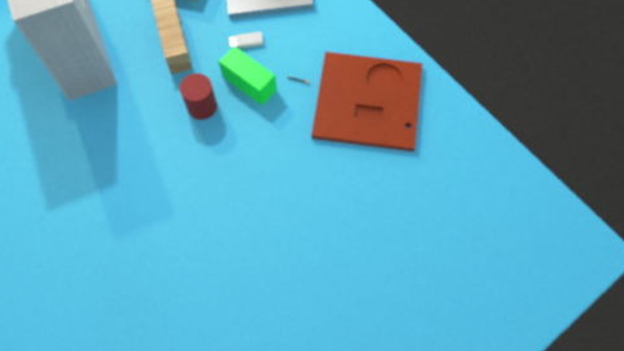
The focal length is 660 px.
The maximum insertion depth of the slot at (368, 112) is 0.6 cm.
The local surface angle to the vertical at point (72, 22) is 0°.
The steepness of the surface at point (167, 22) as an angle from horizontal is 0°.
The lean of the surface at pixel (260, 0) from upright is 89°.
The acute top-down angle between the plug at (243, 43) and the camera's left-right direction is 9°.
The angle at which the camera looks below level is 67°.
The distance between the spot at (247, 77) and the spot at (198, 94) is 6.1 cm.
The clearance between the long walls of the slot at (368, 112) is 1.8 cm.
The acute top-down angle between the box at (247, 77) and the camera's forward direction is 49°.
